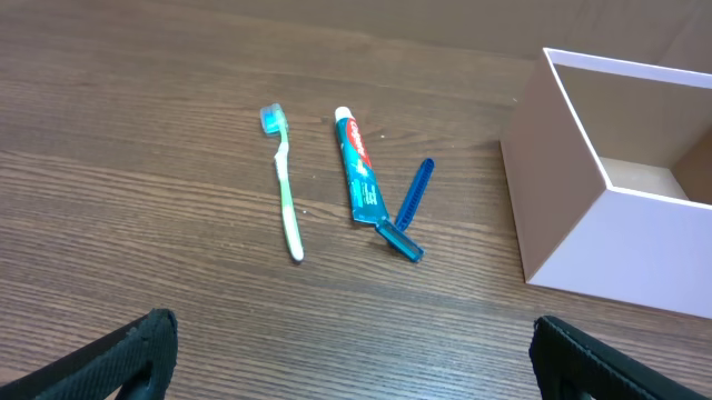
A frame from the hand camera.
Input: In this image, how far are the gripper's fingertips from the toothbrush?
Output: 309 mm.
